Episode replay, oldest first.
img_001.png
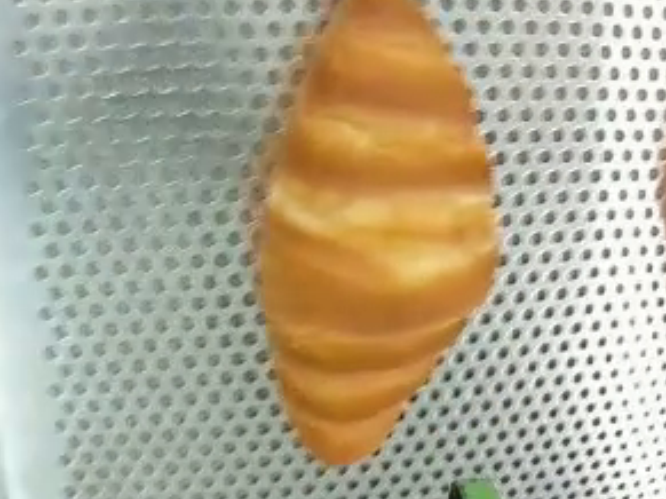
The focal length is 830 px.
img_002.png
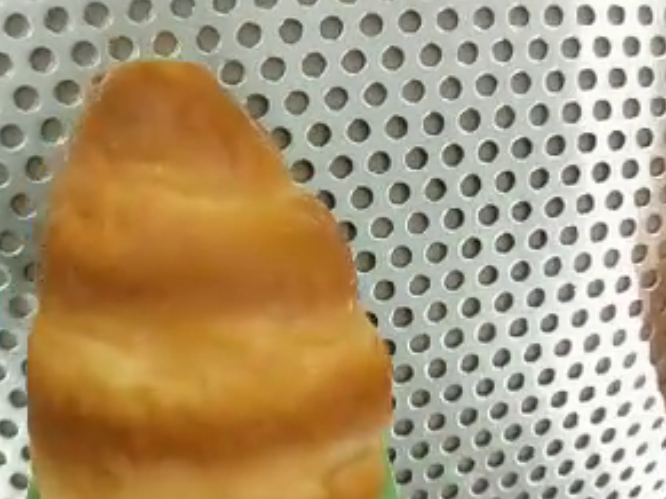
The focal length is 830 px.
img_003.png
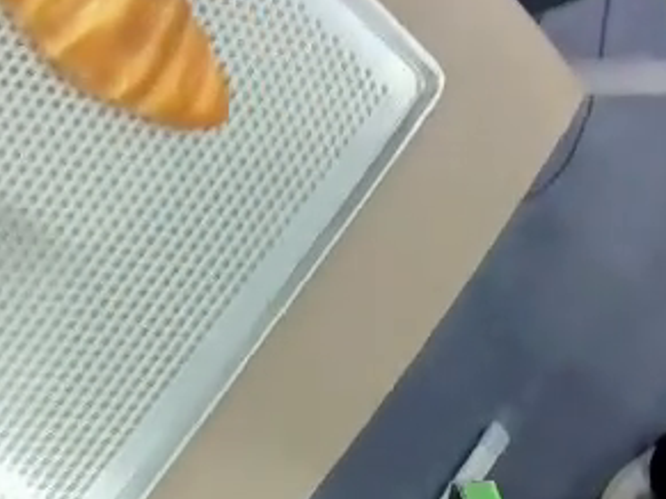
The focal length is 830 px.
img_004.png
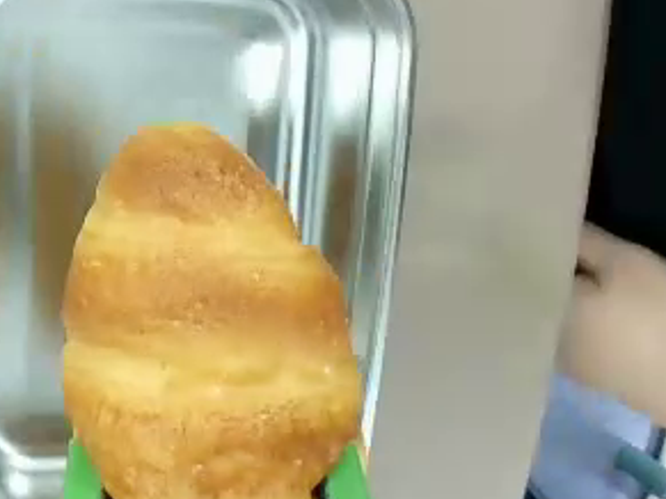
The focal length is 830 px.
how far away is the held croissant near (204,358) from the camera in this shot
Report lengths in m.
~0.121m
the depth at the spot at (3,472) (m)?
~0.251m
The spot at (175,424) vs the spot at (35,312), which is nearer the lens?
the spot at (175,424)
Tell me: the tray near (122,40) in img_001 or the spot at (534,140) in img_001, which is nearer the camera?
the tray near (122,40) in img_001
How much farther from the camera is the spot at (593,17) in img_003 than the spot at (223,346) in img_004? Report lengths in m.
1.564m
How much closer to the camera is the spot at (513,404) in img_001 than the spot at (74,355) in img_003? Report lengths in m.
0.121m
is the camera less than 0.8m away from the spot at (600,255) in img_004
yes
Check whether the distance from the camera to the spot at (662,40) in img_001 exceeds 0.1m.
yes
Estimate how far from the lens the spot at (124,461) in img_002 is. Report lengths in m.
~0.105m
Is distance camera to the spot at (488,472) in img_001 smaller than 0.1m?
no
